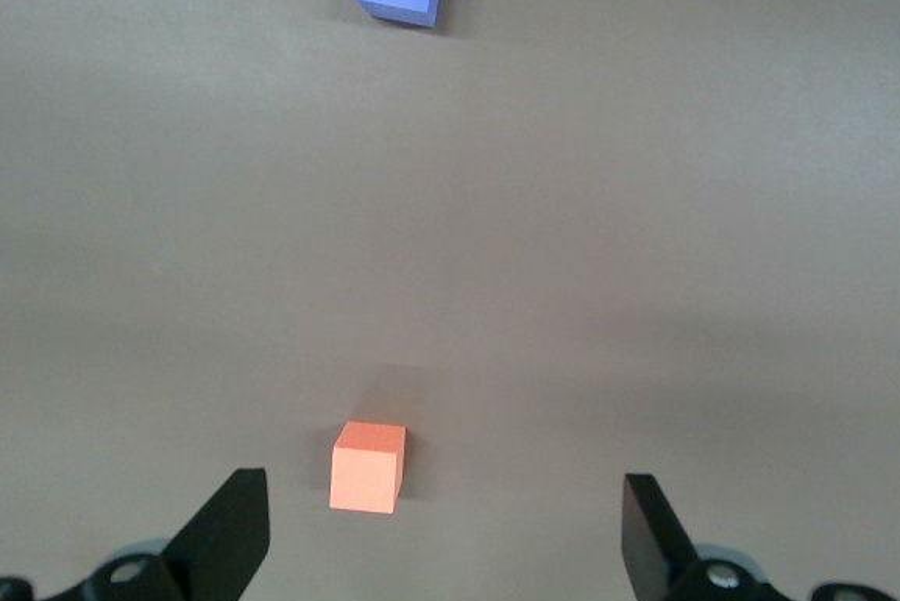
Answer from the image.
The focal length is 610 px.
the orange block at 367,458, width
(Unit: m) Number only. 0.064
